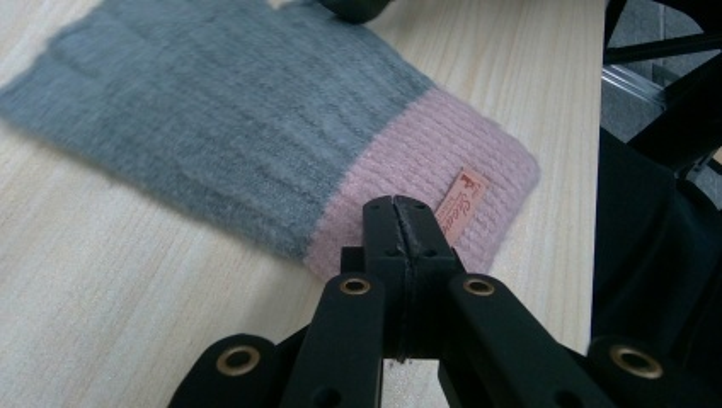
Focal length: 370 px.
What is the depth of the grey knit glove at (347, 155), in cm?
13.2
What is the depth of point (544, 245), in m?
0.143
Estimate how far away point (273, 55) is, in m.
0.142
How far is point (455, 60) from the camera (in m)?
0.164
